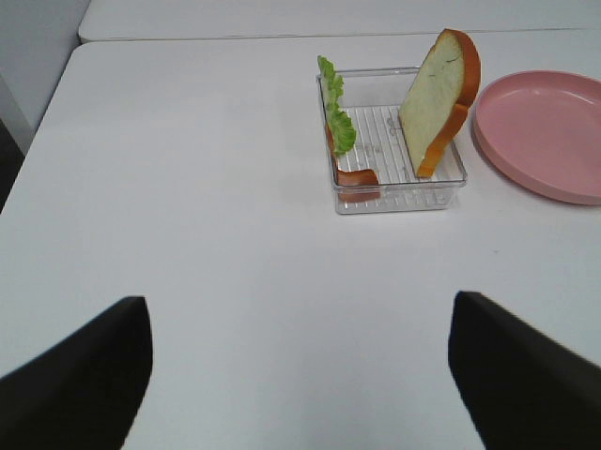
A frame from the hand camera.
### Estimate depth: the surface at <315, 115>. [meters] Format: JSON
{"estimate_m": 0.589}

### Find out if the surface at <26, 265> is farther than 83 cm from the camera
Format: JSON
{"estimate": false}

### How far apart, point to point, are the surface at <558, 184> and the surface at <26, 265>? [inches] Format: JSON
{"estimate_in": 21.8}

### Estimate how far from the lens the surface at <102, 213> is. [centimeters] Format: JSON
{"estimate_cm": 48.8}

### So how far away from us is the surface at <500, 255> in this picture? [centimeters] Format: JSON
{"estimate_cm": 46.3}

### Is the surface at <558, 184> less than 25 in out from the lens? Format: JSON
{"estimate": true}

